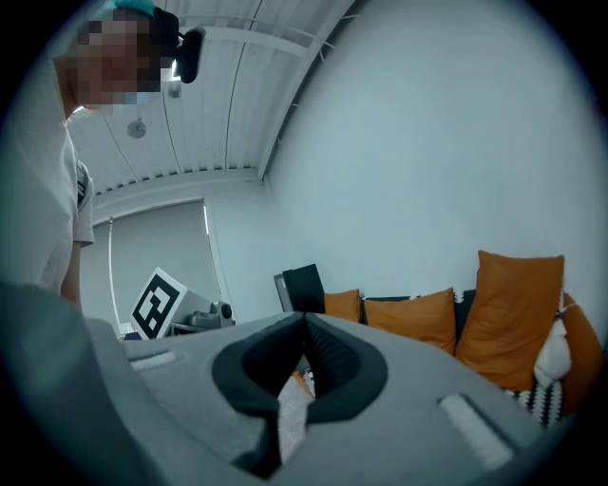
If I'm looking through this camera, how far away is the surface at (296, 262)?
1.93 metres or so.
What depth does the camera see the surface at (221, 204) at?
Depth: 1.99 metres.
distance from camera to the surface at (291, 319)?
It's roughly 0.10 metres from the lens.
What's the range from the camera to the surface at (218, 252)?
Looks like 1.79 metres.
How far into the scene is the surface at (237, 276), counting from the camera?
Its depth is about 1.81 metres.
